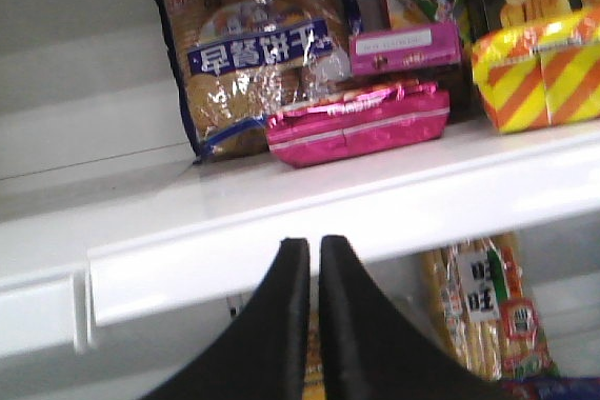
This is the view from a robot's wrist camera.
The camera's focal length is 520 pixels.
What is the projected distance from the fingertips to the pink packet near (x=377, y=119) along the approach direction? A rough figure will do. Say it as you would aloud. two hundred twenty-six millimetres
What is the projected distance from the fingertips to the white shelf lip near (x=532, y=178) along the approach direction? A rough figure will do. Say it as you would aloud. one hundred twenty-six millimetres
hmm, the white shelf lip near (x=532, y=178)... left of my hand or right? right
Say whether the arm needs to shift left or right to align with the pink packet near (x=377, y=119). right
